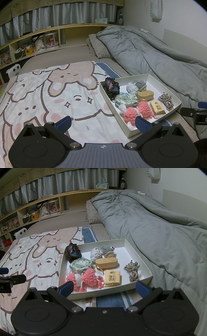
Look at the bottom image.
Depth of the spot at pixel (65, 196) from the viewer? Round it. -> Somewhere near 116 cm.
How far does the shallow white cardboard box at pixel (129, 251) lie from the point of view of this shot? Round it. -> 47 cm from the camera.
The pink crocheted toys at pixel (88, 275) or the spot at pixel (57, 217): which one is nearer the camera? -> The pink crocheted toys at pixel (88, 275) is in front.
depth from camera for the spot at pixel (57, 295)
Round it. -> About 7 cm from the camera.
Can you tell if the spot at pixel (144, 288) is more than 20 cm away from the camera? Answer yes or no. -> No.
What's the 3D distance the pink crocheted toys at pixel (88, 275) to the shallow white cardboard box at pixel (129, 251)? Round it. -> About 25 cm apart.
